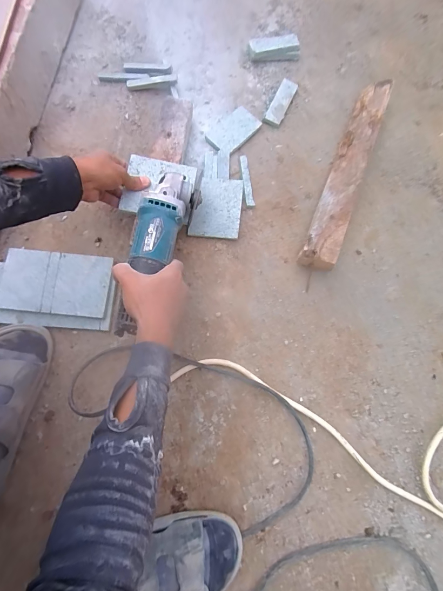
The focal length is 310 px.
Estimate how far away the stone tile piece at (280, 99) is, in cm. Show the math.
Edge pixels: (292, 81), (270, 124)
True size ~ 9.4 cm
Apparent size = sqrt((292 - 270)**2 + (124 - 81)**2) = 48 px
Distance = focal length * true size / apparent size = 310 * 9.4 / 48 = 60.7 cm
